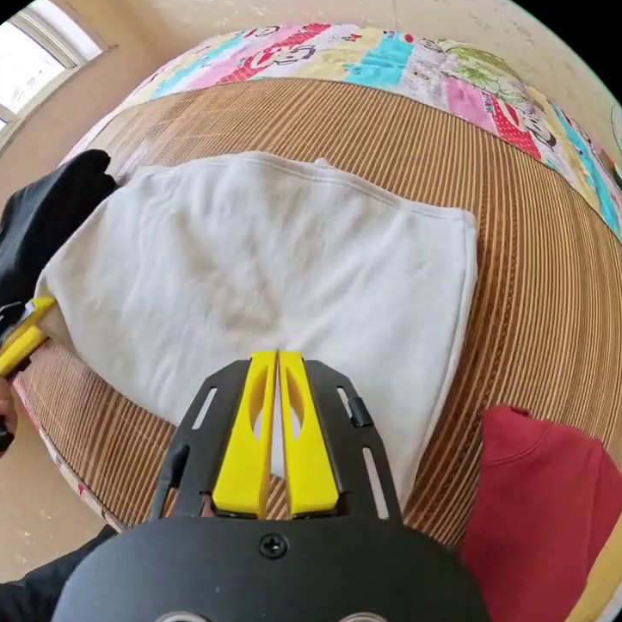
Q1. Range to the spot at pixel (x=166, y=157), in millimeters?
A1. approximately 334 mm

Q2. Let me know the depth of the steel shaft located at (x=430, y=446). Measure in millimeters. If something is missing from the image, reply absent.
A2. absent

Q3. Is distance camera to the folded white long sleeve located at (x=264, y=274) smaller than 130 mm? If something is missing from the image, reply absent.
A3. no

